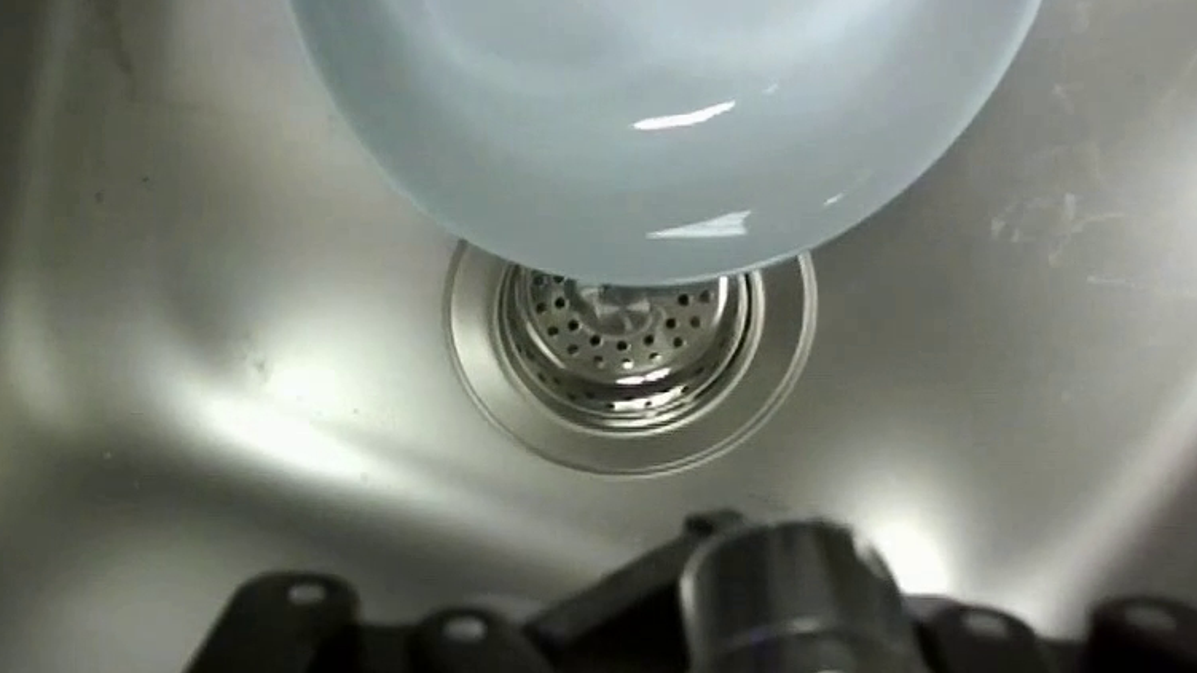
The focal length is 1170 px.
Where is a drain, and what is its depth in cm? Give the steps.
Pixel: (628, 377)
Edges: (454, 355), (799, 369)
Apparent size = √((799 - 454)² + (369 - 355)²) = 345 px
Actual size ≈ 11.8 cm
Depth = focal length × actual size / apparent size = 1170 × 11.8 / 345 = 40.0 cm
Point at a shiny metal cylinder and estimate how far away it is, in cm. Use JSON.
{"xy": [805, 653], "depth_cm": 10.7}
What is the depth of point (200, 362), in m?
0.402
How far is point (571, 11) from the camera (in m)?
0.338
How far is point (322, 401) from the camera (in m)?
0.411
